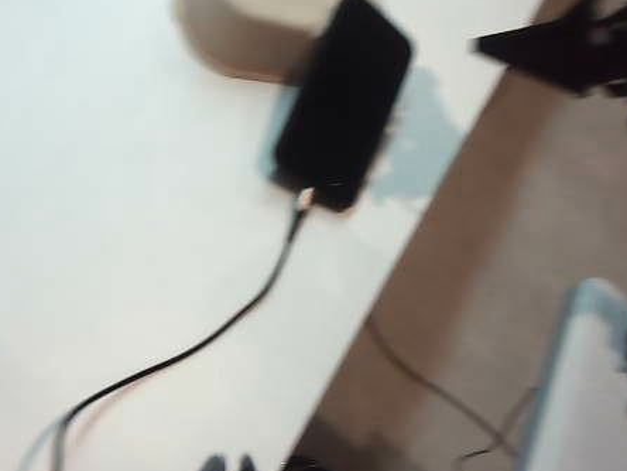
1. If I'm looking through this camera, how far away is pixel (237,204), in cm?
47.1 cm
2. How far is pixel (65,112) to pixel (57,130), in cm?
1.6 cm
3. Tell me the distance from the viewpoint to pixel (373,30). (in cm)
52.7 cm
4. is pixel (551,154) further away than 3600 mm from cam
no
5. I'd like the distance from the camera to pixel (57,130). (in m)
0.424 m
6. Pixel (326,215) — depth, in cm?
50.7 cm
